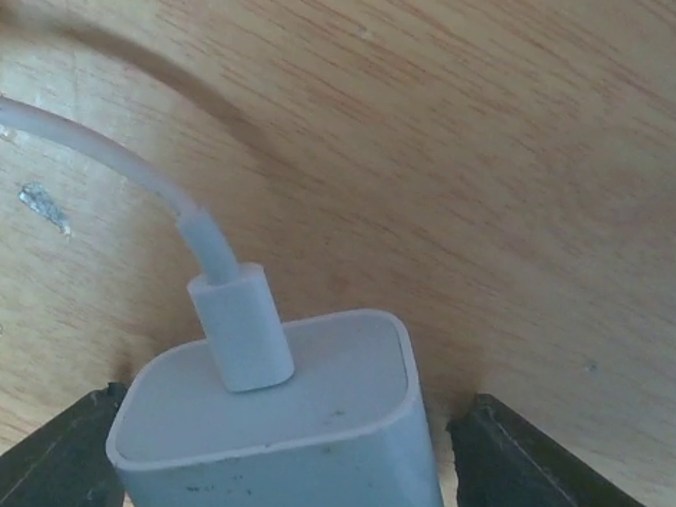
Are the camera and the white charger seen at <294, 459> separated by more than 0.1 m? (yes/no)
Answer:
no
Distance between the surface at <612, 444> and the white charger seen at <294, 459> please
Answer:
0.065 m
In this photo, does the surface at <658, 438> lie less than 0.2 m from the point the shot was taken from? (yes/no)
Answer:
yes
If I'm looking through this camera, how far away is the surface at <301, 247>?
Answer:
0.086 m
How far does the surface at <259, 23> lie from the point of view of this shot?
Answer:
0.072 m
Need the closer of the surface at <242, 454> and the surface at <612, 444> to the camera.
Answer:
the surface at <242, 454>
